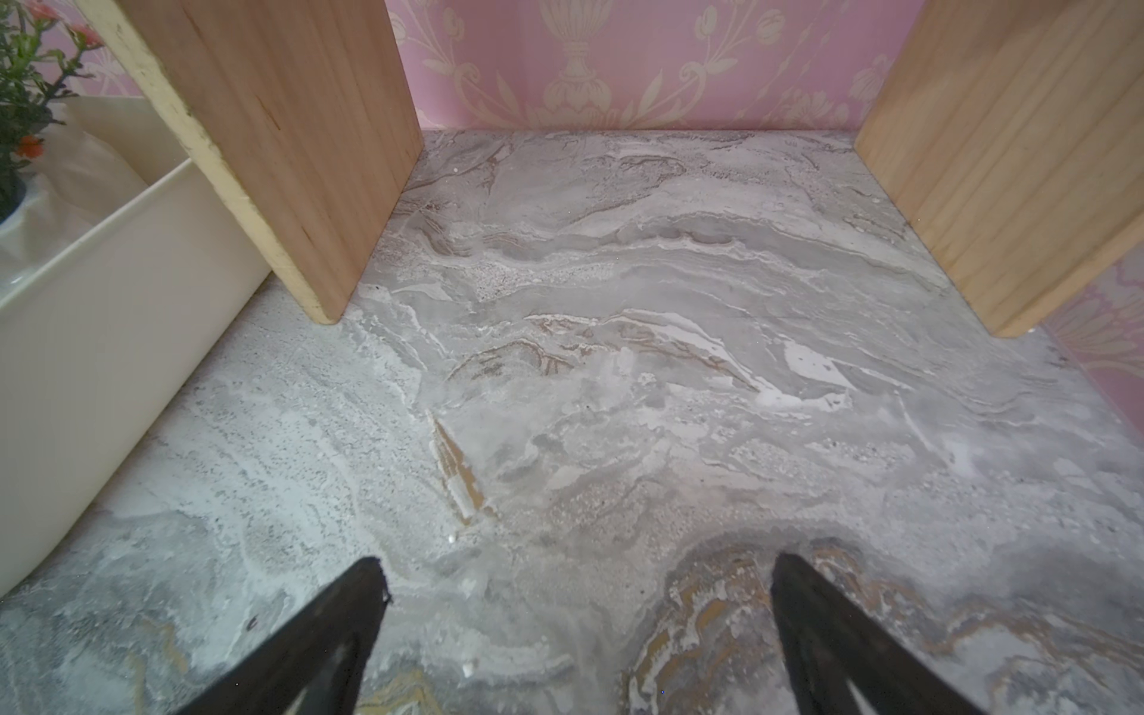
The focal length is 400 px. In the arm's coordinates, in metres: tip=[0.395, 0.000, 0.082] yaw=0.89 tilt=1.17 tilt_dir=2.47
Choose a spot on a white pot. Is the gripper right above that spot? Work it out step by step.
White pot: pixel (113, 321)
Where the gripper would land: (576, 628)
Gap right in the picture: about -0.194 m
Gap up in the picture: about 0.091 m
Picture right, in the arm's axes = (cos(yaw), sin(yaw)) = (cos(0.89), sin(0.89)) = (0.629, 0.777)
Picture up, in the arm's axes = (-sin(yaw), cos(yaw)) = (-0.777, 0.629)
Move = gap right * picture right + gap up * picture up = -0.194 * (0.629, 0.777) + 0.091 * (-0.777, 0.629) = (-0.193, -0.093) m
Goal = tip + move = (0.395, 0.000) + (-0.193, -0.093) = (0.202, -0.093) m
Length of the move = sqrt((-0.193)^2 + (-0.093)^2) = 0.214 m
Lined up (within 0.02 m)? 0.214 >= 0.02, so no
